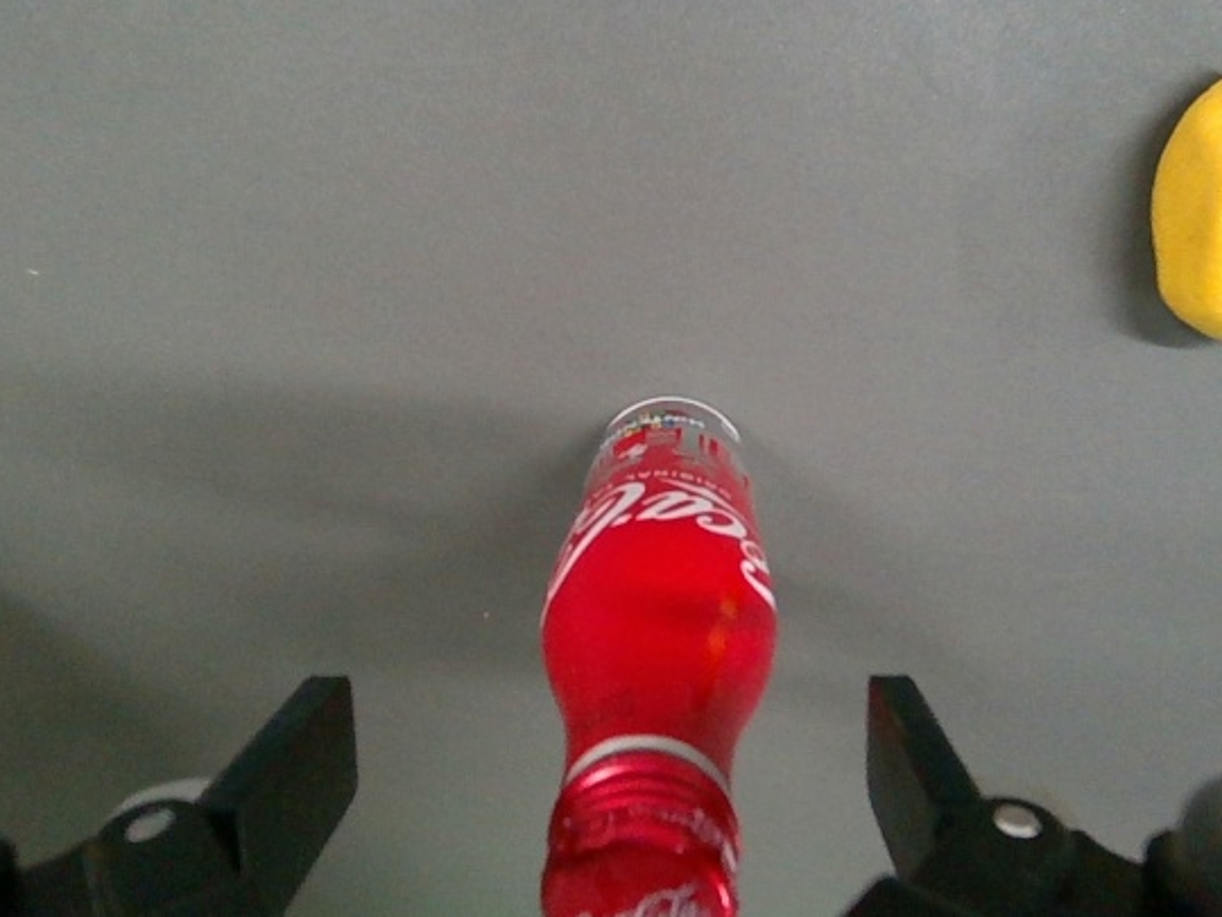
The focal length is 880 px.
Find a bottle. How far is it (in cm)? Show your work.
Pixel: (657, 623)
Opposite edges: (546, 666), (768, 666)
Apparent size = 768 − 546 = 222 px
Actual size ≈ 4.3 cm
Depth = focal length × actual size / apparent size = 880 × 4.3 / 222 = 17.0 cm
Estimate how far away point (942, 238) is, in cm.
27.9
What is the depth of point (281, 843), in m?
0.114
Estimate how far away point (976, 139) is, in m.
0.272
